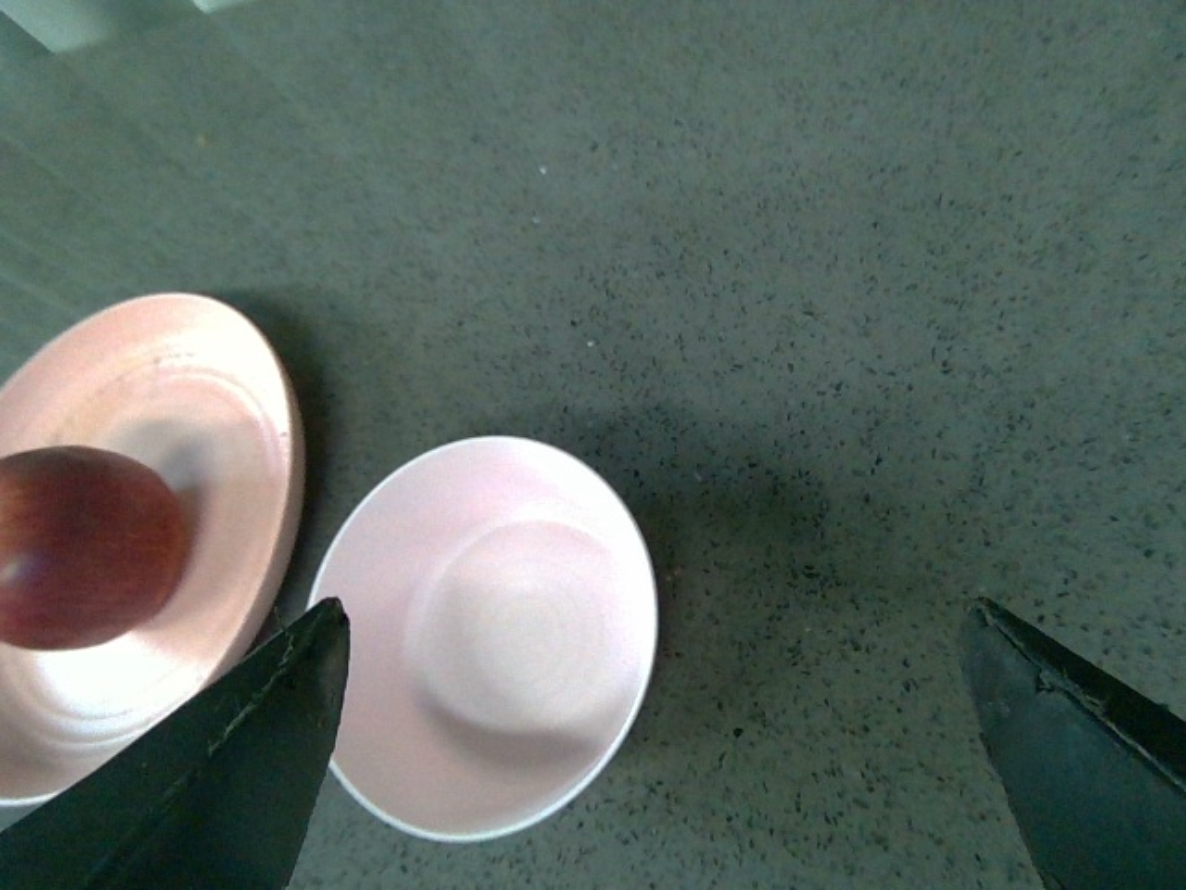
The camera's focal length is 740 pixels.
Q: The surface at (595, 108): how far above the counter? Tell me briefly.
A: It's 0 mm up.
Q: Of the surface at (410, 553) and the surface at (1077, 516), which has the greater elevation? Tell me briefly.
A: The surface at (410, 553) is higher.
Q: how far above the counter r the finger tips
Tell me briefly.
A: The drop is 144 mm.
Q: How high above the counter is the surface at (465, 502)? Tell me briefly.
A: Its height is 25 mm.
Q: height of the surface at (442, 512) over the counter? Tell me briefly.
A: It's 26 mm up.
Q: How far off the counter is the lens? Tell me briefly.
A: It's 242 mm up.
